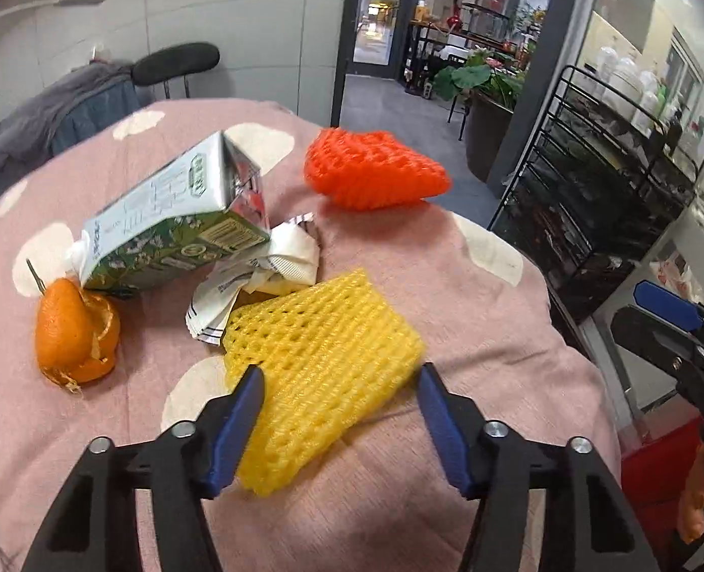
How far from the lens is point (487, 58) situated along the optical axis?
5.382 ft

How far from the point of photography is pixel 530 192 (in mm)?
975

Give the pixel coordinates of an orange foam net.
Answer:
[371, 169]

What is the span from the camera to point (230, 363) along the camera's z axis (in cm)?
13.1

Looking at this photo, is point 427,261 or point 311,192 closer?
point 427,261

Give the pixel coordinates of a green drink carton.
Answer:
[175,225]

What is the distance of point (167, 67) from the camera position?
0.715 metres

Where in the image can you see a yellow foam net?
[326, 356]

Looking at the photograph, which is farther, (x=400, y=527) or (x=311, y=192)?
(x=311, y=192)

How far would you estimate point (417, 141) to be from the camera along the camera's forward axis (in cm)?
224.1

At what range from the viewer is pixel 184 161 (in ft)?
0.387

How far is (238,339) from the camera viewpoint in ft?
0.445

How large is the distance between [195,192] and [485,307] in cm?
14.4

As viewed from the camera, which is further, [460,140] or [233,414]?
[460,140]

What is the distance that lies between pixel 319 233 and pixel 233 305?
63 mm

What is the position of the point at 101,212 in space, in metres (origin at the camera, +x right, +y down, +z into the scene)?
(-0.144, -0.043, 0.132)

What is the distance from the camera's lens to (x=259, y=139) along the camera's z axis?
213 mm

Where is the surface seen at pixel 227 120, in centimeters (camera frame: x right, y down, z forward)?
(-11.1, -15.0, 23.5)

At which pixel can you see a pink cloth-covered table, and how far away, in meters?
(467,305), 0.145 meters

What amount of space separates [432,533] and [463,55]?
12.281 ft

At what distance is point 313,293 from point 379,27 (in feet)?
14.693
